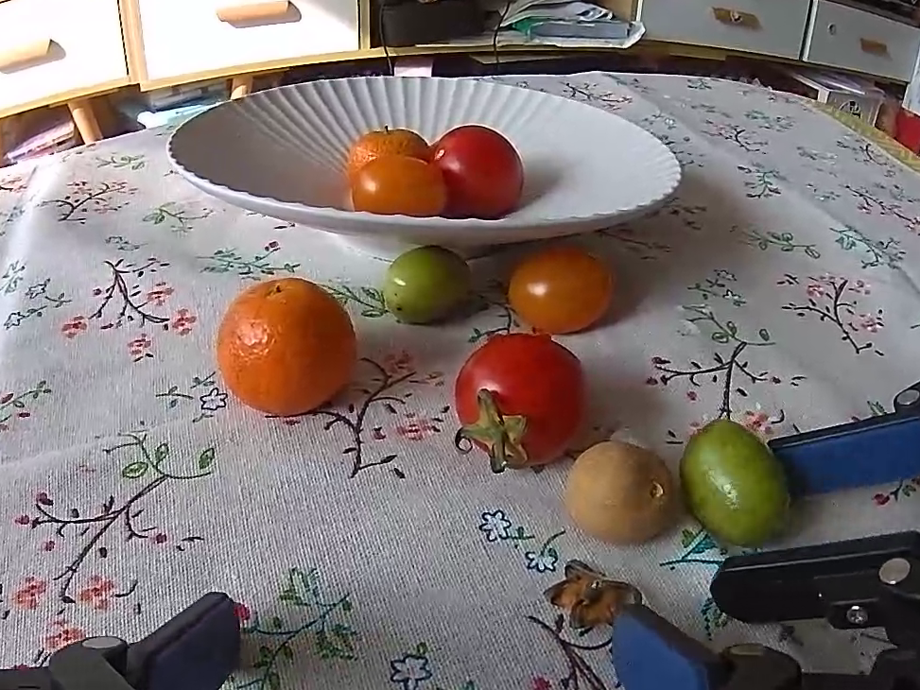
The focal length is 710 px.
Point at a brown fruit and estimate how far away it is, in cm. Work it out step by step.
Pixel: (621, 491)
Edge pixels: (592, 445), (649, 540)
Size in the image = sqrt((649 - 592)^2 + (540 - 445)^2) = 111 px
Real size: about 2.7 cm
Depth = focal length * real size / size in the image = 710 * 2.7 / 111 = 17.3 cm
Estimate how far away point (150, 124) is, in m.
1.03
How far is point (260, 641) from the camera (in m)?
0.15
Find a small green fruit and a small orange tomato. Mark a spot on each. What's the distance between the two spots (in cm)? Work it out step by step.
Small green fruit: at (427, 284), depth: about 22.3 cm
Small orange tomato: at (560, 289), depth: about 22.1 cm
Gap in the image plane: about 4.3 cm
Depth gap = 22.3 - 22.1 = 0.2 cm
Distance = sqrt(gap in the image plane^2 + depth gap^2) = sqrt(4.3^2 + 0.2^2) = 4.3 cm
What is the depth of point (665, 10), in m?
1.09
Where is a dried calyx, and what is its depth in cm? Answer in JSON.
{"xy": [588, 595], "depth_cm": 15.6}
